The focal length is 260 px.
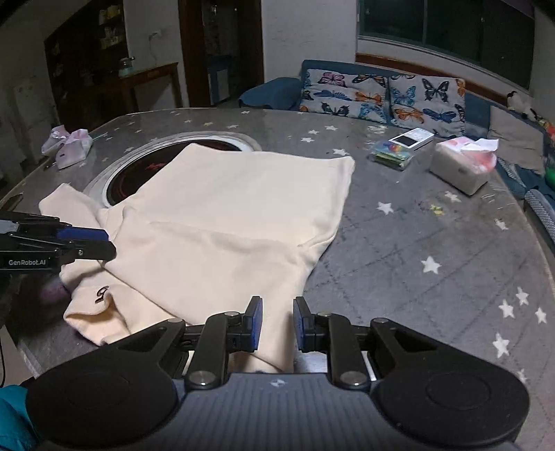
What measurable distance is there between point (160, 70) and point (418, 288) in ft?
8.807

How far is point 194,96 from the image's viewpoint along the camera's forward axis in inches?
91.24

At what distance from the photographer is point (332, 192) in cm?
29.8

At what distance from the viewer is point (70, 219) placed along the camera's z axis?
289 mm

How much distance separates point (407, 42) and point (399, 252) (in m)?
2.771

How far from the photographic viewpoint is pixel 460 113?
1.370 metres

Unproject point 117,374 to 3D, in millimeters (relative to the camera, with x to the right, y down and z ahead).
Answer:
(-40, 34, 49)

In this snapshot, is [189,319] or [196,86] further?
[196,86]

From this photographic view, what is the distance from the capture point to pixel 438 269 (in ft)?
0.717

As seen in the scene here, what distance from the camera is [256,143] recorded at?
0.440 m

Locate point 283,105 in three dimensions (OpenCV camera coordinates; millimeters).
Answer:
(40, -851, 1472)

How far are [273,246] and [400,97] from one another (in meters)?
1.864

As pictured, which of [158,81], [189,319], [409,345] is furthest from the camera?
[158,81]

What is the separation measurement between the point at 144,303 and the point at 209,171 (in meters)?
0.229

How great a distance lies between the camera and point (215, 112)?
2.026 feet

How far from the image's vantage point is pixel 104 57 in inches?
84.39

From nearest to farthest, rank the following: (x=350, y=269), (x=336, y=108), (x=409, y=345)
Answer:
(x=409, y=345)
(x=350, y=269)
(x=336, y=108)

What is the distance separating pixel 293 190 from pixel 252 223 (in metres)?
0.074

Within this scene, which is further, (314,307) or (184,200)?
(184,200)

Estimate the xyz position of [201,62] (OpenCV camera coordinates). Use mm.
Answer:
(-809, -1890, 2189)

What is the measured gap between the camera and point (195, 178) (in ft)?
1.135

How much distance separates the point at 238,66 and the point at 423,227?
13.225 feet

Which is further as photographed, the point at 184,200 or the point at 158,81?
the point at 158,81
